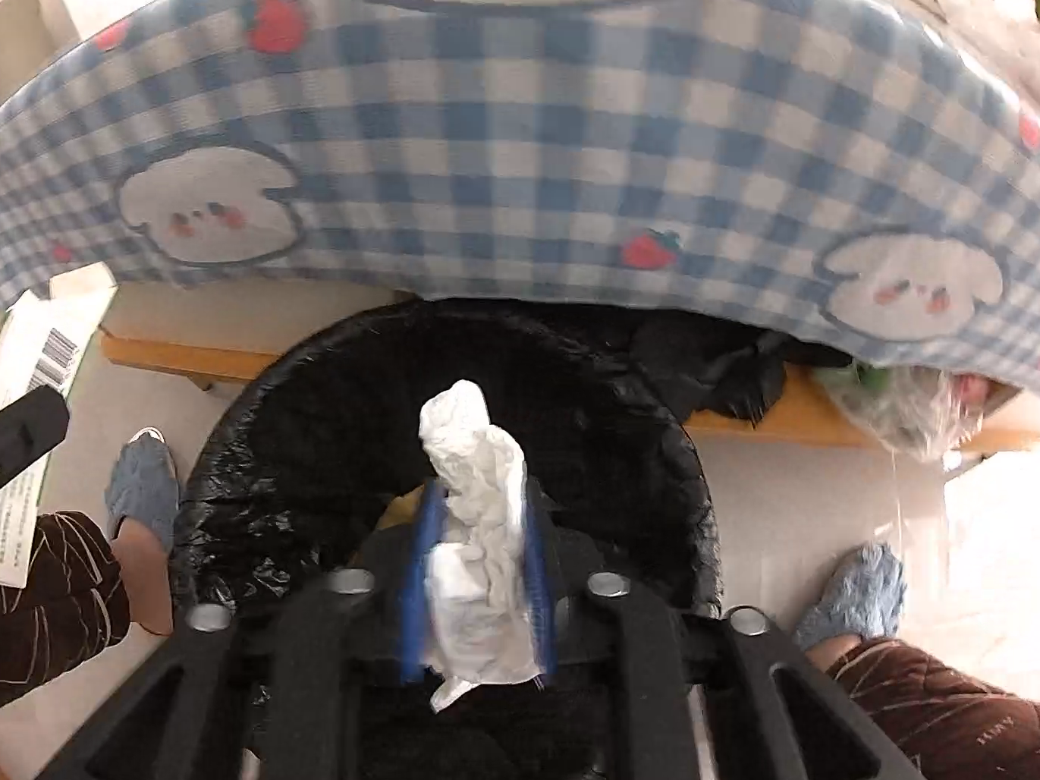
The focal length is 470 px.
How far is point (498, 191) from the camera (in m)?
0.158
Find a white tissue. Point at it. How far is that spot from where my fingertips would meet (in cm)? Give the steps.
Where the fingertips would meet: at (488, 508), depth ≈ 12.9 cm
White tissue: at (474, 571), depth ≈ 9.2 cm
Forward = object depth - fingertip depth = 9.2 - 12.9 = -3.7 cm
Right of the fingertips ≈ -0.3 cm
Down from the fingertips ≈ 0.4 cm
Total distance = √(forward² + right² + down²) = √((-3.7)² + (-0.3)² + 0.4²) = 3.7 cm
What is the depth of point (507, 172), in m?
0.149
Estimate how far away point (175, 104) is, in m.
0.126
